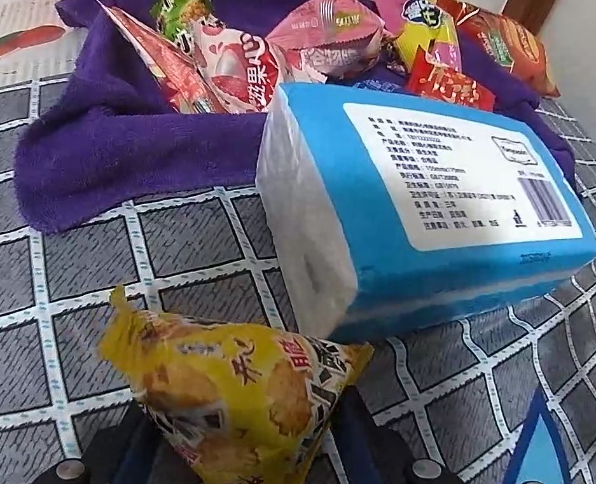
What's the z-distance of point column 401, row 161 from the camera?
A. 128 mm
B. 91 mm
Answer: A
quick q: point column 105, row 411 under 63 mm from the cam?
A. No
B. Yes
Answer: A
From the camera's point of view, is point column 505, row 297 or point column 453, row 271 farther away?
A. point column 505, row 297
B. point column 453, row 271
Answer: A
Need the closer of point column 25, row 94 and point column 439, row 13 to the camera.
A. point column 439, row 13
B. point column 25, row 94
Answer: B
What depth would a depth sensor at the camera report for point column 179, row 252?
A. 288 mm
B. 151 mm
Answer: B
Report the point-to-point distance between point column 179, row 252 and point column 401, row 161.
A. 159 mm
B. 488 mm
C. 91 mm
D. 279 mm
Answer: C
